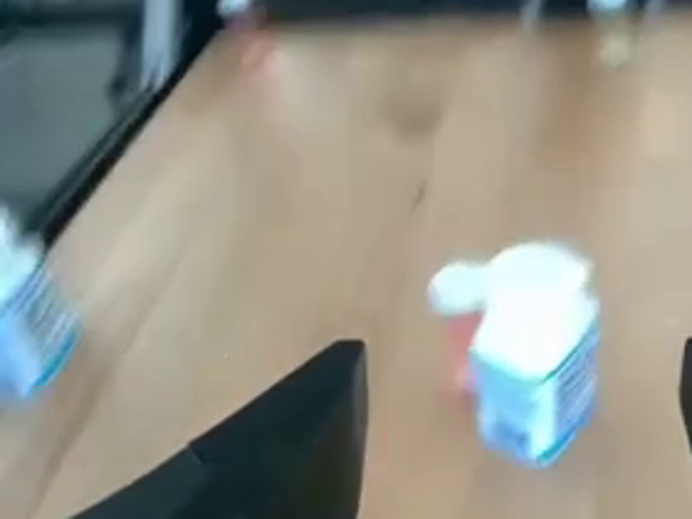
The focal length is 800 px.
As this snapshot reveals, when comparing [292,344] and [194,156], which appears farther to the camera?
[194,156]

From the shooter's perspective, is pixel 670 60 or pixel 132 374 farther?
pixel 670 60

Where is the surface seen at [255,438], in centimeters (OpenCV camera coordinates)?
(-0.8, 1.6, 7.4)

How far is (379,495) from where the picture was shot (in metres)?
0.33

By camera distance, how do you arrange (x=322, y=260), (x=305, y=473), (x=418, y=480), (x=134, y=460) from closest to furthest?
1. (x=305, y=473)
2. (x=418, y=480)
3. (x=134, y=460)
4. (x=322, y=260)

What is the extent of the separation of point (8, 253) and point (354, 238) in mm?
181

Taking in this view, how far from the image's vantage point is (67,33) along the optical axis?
85.1cm

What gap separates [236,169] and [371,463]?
285 millimetres

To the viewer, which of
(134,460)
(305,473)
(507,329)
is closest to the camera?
(305,473)

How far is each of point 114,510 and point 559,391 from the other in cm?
26.1

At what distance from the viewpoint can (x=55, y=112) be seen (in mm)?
703

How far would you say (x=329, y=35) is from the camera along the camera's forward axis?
2.443ft

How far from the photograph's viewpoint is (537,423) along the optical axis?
312 mm

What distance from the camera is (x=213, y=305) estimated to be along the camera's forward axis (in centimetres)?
45.4

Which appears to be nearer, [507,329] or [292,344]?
[507,329]

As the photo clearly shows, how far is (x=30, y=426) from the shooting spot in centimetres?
40.4

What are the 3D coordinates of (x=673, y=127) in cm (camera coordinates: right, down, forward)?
(22.4, -9.1, 51.6)

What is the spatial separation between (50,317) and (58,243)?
11.6 cm

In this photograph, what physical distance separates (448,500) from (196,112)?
42.8 cm

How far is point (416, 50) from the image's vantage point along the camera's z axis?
68.8 centimetres

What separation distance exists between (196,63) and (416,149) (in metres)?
0.28

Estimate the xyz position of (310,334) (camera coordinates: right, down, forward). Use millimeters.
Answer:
(-17, 38, 419)

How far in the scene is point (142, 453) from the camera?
0.38 meters
